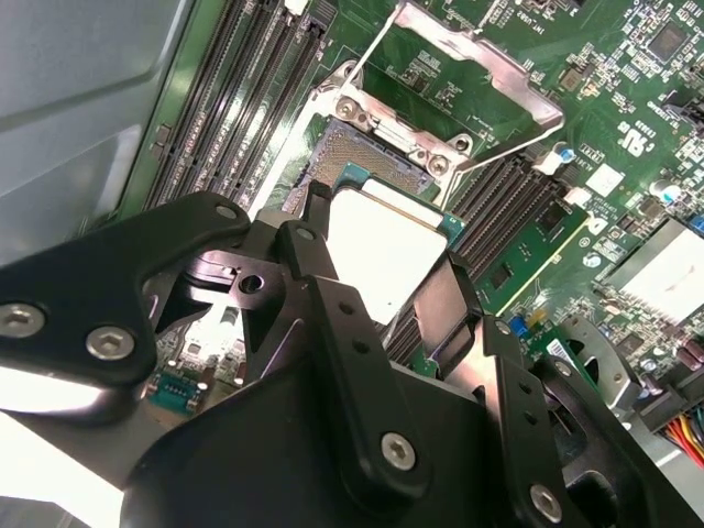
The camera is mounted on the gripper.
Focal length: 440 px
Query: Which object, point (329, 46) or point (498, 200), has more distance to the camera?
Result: Point (498, 200).
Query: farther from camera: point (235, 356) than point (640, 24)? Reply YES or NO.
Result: YES.
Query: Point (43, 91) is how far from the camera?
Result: Roughly 10.1 cm.
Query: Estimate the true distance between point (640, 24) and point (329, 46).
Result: Roughly 12.0 cm.
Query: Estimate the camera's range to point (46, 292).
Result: Roughly 6.6 cm.
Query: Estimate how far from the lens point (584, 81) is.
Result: Roughly 17.5 cm.
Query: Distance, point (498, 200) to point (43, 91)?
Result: Roughly 17.0 cm.
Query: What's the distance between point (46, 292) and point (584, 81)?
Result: Roughly 19.5 cm.
